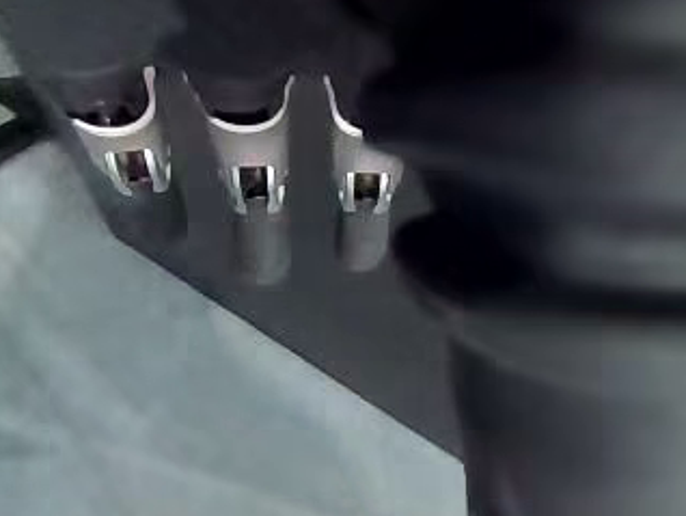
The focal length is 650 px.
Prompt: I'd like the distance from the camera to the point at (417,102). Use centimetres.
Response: 6.8 cm

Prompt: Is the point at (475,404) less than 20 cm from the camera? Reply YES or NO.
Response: YES

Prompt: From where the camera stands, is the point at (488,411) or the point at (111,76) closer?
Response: the point at (488,411)

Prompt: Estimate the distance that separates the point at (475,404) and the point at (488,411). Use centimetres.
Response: 0.2 cm

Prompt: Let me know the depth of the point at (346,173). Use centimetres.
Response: 13.7 cm

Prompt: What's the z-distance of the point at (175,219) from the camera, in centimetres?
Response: 15.9 cm

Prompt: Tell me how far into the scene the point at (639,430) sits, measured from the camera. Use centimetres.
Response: 6.7 cm

